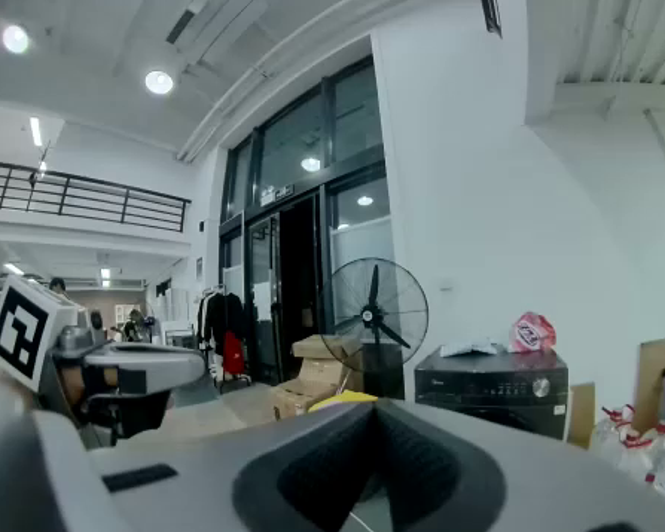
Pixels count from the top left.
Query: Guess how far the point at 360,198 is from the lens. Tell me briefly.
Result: The point at 360,198 is at a depth of 2.51 m.
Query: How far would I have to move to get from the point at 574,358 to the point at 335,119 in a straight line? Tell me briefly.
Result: The point at 574,358 and the point at 335,119 sit about 3.72 m from each other.
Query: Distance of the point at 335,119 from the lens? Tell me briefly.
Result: The point at 335,119 sits 2.97 m from the camera.
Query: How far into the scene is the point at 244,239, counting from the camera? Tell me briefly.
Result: The range from the camera to the point at 244,239 is 3.62 m.
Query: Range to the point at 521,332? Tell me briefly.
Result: The camera is separated from the point at 521,332 by 0.77 m.
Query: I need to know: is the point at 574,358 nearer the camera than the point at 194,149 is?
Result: Yes.
